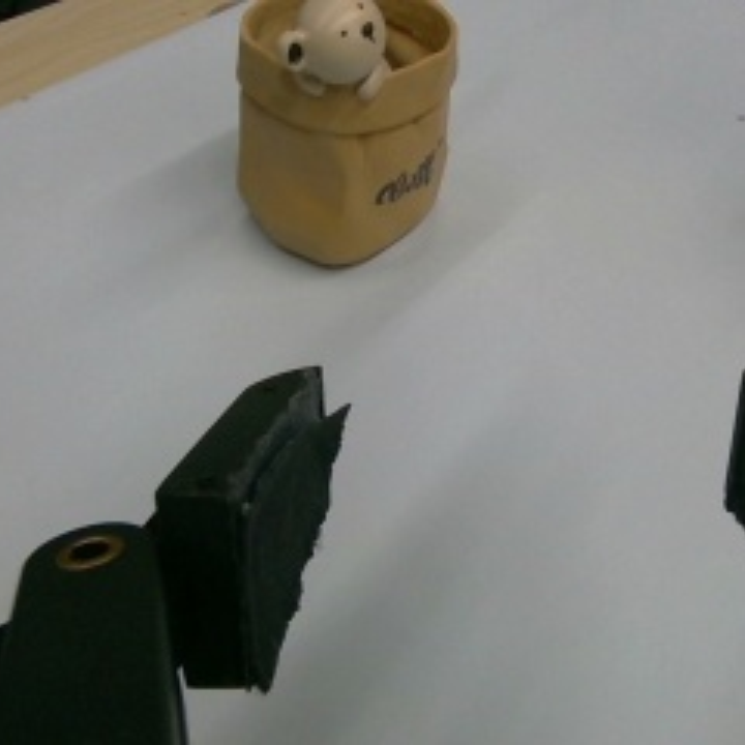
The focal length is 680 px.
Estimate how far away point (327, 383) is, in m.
0.239
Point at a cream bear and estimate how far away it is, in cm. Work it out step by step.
Pixel: (333, 51)
Edges: (280, 49), (383, 49)
Span in pixels = 383 - 280 = 103 px
Physical span: about 3.0 cm
Distance from the camera = focal length * physical span / span in pixels = 680 * 3.0 / 103 = 19.8 cm
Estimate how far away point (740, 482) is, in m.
0.096
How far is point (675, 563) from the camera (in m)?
0.219
